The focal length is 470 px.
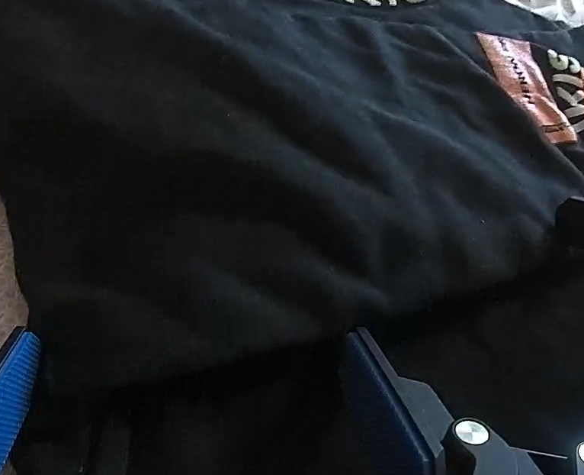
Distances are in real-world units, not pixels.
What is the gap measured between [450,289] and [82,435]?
0.351 feet

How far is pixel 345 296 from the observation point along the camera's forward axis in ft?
0.393

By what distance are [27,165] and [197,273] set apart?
0.063 meters

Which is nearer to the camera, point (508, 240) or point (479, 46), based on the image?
point (508, 240)

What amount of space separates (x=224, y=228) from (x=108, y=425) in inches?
2.23

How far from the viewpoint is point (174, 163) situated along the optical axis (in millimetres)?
123

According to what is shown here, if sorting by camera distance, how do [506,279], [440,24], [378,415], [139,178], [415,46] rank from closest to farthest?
[378,415]
[139,178]
[506,279]
[415,46]
[440,24]

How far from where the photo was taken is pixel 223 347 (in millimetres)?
104

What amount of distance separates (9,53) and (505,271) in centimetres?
18.1

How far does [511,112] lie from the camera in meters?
0.193

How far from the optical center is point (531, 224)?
0.157 metres

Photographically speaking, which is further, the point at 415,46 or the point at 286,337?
the point at 415,46

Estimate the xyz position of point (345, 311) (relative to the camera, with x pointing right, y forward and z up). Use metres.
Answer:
(0.014, 0.119, -0.019)

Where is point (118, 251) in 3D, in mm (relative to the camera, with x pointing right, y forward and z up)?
(-44, 113, -4)

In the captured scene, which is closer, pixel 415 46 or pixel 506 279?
pixel 506 279

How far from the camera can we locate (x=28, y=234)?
0.382 feet

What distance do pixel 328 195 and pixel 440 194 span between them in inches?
1.64

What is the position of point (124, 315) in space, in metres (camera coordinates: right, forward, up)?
(-0.038, 0.103, -0.018)

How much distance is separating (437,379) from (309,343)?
43 millimetres

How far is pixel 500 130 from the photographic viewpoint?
18.7 cm

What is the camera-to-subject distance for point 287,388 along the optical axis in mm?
115

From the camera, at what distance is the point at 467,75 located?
197 millimetres

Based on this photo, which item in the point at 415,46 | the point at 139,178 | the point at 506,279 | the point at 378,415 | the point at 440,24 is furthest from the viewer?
the point at 440,24
